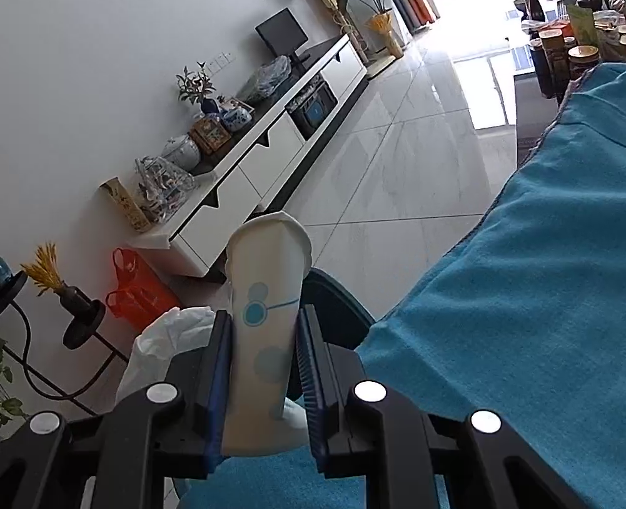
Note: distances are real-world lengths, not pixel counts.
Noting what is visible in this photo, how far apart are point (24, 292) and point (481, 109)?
7.732ft

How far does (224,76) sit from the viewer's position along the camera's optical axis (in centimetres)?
217.3

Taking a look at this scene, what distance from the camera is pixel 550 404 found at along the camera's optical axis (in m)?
0.131

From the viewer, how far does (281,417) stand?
3.86 inches

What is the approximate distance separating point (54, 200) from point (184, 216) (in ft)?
2.072

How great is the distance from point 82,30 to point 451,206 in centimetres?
194.4

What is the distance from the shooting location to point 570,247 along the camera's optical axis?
6.81 inches

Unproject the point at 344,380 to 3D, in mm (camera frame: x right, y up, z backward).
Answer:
(7, -28, -82)

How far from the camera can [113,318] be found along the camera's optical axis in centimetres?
161.8

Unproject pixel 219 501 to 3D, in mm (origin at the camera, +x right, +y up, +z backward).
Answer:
(-43, -129, -164)

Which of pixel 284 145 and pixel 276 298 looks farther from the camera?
pixel 284 145

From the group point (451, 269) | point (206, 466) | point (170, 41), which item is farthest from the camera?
point (170, 41)

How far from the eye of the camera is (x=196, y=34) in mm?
2002

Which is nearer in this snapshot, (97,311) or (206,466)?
(206,466)

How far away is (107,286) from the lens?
1.635m

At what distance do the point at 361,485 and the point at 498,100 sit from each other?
2068mm

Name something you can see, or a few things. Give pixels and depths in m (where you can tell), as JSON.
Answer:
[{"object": "paper cup", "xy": [269, 294], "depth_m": 0.100}, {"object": "teal bin", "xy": [336, 301], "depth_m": 0.330}, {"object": "white tissue", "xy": [166, 345]}, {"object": "blue cloth", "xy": [602, 294]}]

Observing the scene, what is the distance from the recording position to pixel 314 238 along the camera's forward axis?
1666 millimetres
